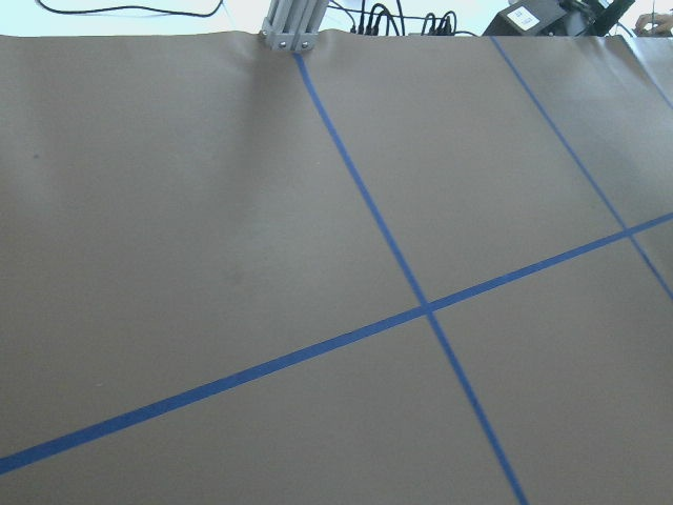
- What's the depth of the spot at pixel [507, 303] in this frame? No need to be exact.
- 61 centimetres.
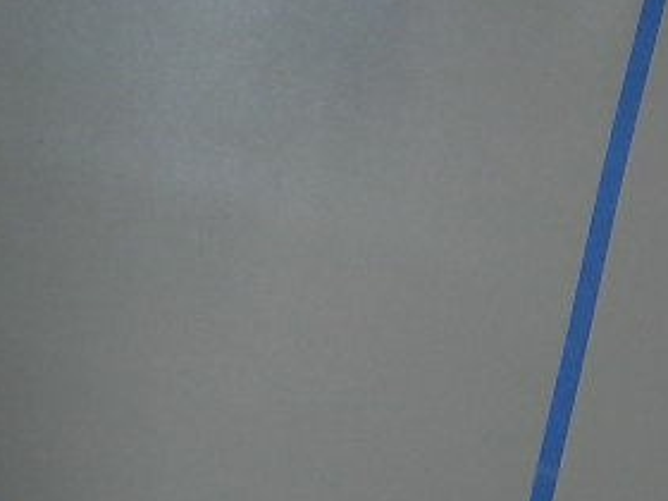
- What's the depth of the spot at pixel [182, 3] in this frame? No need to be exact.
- 46 centimetres.
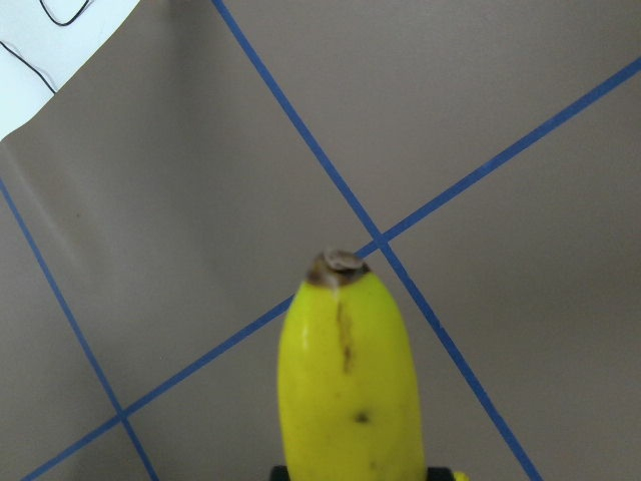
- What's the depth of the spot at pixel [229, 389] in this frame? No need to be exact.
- 53 centimetres.
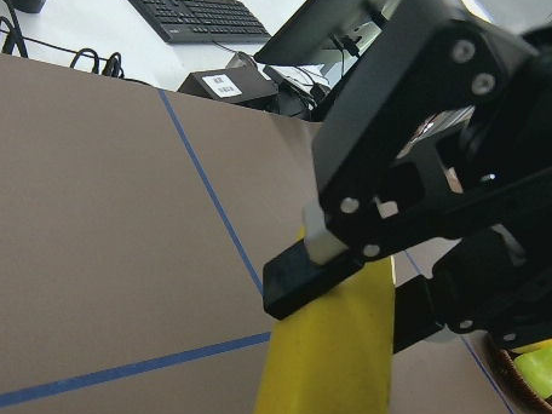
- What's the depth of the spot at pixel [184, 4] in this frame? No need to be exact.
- 129 centimetres.
